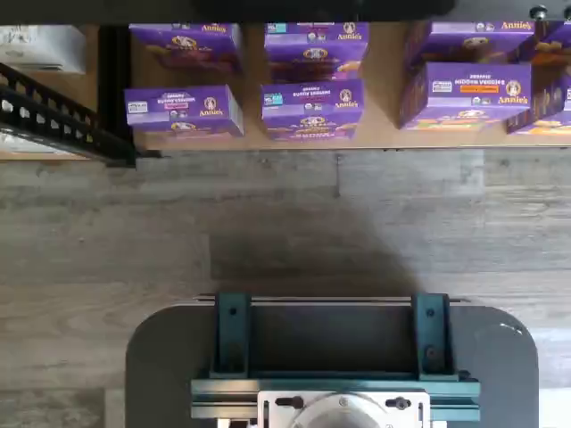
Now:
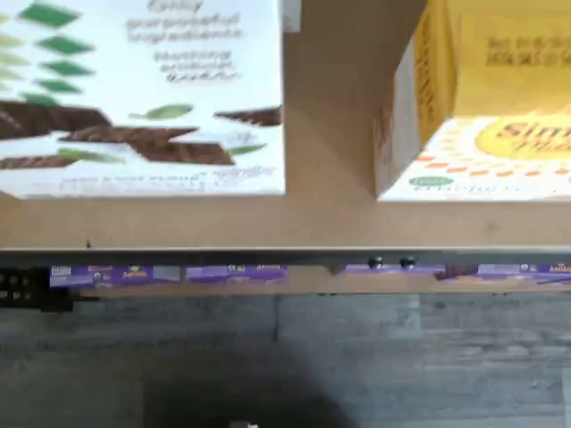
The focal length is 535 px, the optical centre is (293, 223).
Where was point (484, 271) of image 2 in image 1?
[569, 109]
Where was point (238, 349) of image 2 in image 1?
[300, 206]
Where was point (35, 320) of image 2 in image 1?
[100, 176]
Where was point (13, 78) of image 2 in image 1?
out of view
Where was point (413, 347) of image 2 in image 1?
[475, 203]
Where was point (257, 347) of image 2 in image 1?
[318, 203]
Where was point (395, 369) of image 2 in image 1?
[456, 225]
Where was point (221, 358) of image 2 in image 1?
[283, 213]
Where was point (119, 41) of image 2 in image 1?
out of view
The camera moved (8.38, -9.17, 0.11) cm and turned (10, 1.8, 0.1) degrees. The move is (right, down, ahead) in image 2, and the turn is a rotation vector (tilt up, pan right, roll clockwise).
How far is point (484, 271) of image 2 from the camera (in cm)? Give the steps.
In image 1: (569, 109)
Lens distortion: small
Without the rotation = (569, 109) rotated by (-10, -1.8, -0.1) degrees = (542, 205)
Parallax in y = 205 - 271 = -66 px
Pixels from centre = 205 - 223 = -18 px
Depth = (focal length × move down - pixels from centre × move ahead) / parallax = (535 × (-9.17) - (-18) × 0.11) / (-66) = (-4905.95 - (-1.98)) / (-66) = -4903.97 / (-66) = 74.3 cm
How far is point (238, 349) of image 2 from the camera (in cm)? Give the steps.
In image 1: (300, 206)
Lens distortion: small
Without the rotation = (300, 206) rotated by (-10, -1.8, -0.1) degrees = (283, 300)
Parallax in y = 300 - 349 = -49 px
Pixels from centre = 300 - 223 = 77 px
Depth = (focal length × move down - pixels from centre × move ahead) / parallax = (535 × (-9.17) - 77 × 0.11) / (-49) = (-4905.95 - 8.47) / (-49) = -4914.42 / (-49) = 100.3 cm
